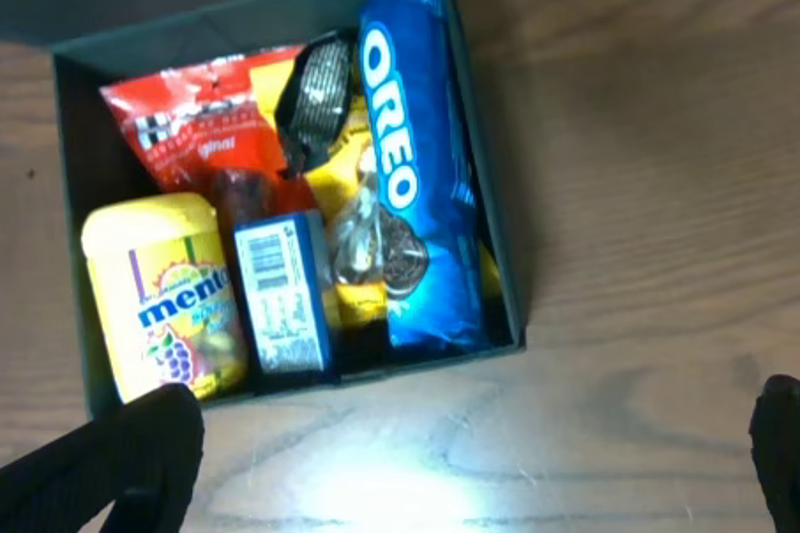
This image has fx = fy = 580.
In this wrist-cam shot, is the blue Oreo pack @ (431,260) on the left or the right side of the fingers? left
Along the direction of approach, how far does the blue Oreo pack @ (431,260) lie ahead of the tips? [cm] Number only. 13.7
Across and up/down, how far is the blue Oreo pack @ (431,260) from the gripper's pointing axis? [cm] left: 1.7 / down: 4.6
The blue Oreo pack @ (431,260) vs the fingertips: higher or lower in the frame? higher
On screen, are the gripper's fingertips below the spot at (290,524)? no
